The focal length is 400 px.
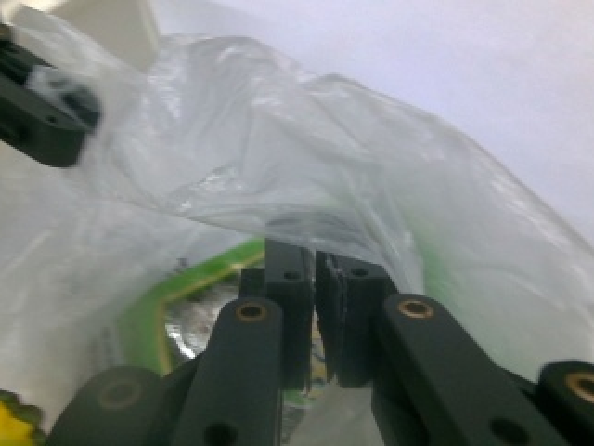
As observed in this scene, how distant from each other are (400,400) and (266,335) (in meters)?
0.024

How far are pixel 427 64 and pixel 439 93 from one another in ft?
0.092

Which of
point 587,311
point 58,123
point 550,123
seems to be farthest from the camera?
point 550,123

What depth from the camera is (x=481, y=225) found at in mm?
178

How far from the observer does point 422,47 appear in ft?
0.883

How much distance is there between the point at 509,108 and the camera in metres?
0.230

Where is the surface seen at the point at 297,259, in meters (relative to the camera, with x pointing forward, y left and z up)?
(0.085, 0.000, -0.008)

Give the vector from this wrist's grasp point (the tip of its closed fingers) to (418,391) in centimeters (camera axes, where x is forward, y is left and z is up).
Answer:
(-5.7, -1.5, -1.6)

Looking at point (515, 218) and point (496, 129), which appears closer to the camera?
point (515, 218)

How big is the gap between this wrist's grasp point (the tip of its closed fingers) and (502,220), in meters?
0.111

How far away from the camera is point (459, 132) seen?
0.740 feet

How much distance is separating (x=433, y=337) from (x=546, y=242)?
0.142 meters

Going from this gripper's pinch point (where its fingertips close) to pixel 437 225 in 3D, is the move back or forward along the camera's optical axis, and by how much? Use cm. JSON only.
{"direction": "forward", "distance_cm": 6.3}

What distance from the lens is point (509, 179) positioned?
0.206m

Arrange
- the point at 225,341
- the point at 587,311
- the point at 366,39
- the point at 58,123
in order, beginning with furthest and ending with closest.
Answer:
the point at 366,39, the point at 587,311, the point at 58,123, the point at 225,341

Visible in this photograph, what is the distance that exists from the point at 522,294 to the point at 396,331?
0.123m

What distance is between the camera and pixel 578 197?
0.641ft

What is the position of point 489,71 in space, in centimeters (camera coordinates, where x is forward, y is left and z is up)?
(24.8, -11.5, 9.1)

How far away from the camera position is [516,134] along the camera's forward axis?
0.722 feet

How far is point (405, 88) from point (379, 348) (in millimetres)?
211

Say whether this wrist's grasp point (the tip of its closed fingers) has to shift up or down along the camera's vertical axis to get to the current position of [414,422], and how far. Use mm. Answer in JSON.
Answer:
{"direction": "down", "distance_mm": 23}

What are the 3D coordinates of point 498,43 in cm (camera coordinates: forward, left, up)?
(25.9, -12.6, 11.2)

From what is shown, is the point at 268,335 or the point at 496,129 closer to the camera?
the point at 268,335

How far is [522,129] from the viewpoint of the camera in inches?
8.71

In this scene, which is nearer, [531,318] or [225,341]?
[225,341]

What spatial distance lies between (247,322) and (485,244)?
13.8cm

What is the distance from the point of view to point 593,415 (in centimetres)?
5.1
